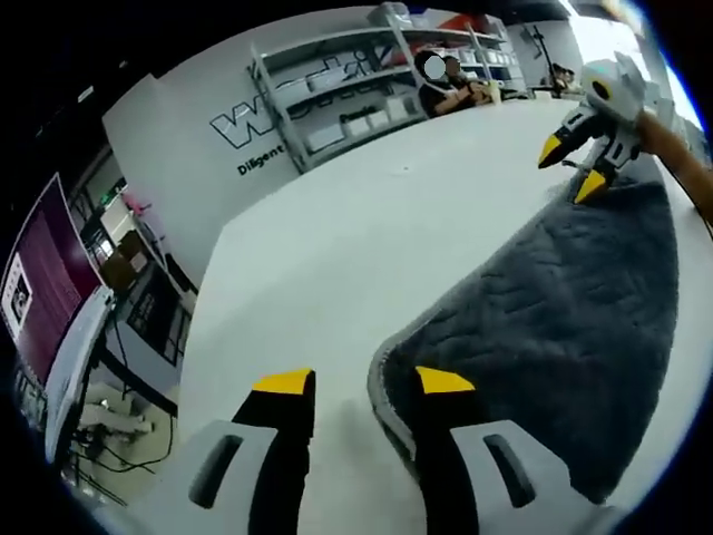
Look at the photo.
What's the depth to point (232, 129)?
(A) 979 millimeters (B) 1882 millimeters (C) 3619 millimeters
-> B
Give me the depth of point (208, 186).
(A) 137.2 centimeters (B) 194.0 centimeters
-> B
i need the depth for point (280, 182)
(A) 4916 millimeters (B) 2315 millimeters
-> B
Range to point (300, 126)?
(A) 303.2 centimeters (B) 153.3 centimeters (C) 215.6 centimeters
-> C
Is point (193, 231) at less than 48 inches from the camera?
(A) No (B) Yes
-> A
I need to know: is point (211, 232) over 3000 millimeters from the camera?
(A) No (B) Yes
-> A
